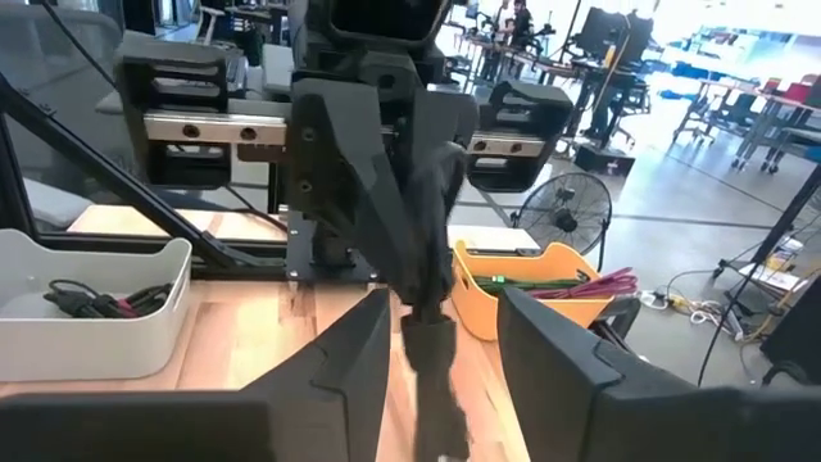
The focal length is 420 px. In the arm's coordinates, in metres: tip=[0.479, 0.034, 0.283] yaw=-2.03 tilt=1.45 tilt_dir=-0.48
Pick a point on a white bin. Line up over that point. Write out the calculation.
White bin: at (58, 347)
Where the gripper would land: (429, 363)
Gap right in the image ≈ -0.272 m
Gap up in the image ≈ 0.179 m
Image right, in the arm's axes = (cos(yaw), sin(yaw)) = (cos(-2.03), sin(-2.03)) = (-0.443, -0.896)
Image up, in the arm's axes = (-sin(yaw), cos(yaw)) = (0.896, -0.443)
Move = gap right * image right + gap up * image up = -0.272 * (-0.443, -0.896) + 0.179 * (0.896, -0.443) = (0.281, 0.164) m
Goal = tip + move = (0.479, 0.034) + (0.281, 0.164) = (0.760, 0.198) m
Distance to move = sqrt(0.281^2 + 0.164^2) = 0.325 m
Lined up before the move (within 0.02 m)? 0.325 >= 0.02, so no
